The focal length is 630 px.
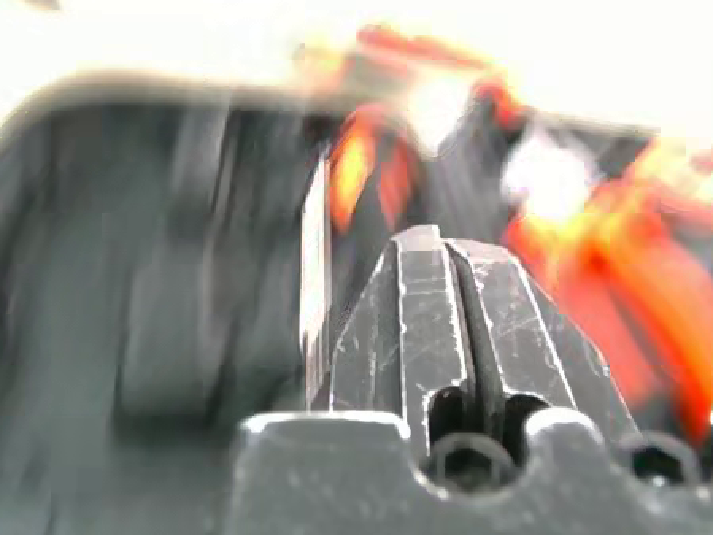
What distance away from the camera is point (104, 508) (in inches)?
4.96

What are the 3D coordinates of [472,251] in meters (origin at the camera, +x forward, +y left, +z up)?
(0.084, -0.016, 0.002)

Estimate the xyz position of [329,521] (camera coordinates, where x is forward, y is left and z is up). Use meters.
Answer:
(0.046, 0.002, -0.018)

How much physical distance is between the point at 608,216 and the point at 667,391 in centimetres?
6.1

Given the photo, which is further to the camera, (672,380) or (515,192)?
(515,192)

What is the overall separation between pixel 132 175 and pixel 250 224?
0.163 feet

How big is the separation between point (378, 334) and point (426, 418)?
1.4cm

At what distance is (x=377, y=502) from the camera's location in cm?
4.7

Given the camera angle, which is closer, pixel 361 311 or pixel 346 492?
pixel 346 492

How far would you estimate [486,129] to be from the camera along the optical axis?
0.755ft

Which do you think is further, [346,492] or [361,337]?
[361,337]

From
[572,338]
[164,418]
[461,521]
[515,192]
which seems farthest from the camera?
[515,192]

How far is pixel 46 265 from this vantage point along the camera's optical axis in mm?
173

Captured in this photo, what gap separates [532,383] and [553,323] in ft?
0.04

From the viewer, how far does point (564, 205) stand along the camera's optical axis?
0.670 feet

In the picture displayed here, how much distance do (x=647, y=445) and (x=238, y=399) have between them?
0.347 feet

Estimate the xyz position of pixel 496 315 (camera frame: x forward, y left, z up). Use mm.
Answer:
(71, -16, -5)

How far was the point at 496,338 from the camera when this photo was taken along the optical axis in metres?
0.07

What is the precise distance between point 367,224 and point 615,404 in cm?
13.2

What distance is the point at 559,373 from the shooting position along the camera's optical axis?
0.06 m

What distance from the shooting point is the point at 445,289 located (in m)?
0.08

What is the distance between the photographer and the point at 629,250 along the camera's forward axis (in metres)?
0.19

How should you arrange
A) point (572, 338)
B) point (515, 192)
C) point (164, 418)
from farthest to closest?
point (515, 192), point (164, 418), point (572, 338)
